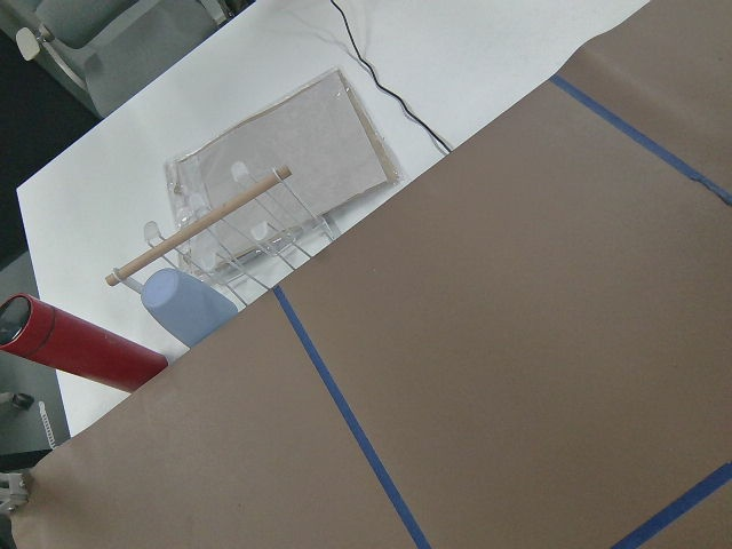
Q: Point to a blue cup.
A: (189, 302)
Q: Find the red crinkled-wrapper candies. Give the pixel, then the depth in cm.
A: The camera can't see the red crinkled-wrapper candies from here.
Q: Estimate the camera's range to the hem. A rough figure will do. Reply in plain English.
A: I don't see the hem anywhere in the frame.
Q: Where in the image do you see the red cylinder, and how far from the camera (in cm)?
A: (80, 356), 60 cm
